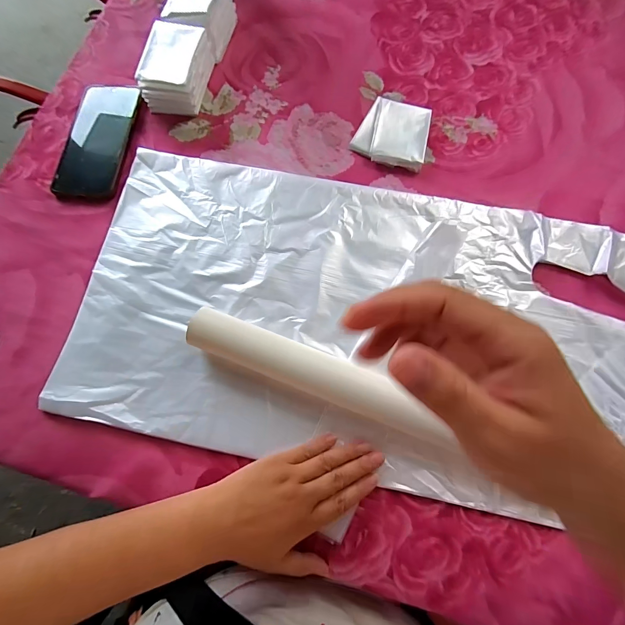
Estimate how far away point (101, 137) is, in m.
0.415
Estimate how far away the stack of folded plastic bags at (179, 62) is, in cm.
41.7
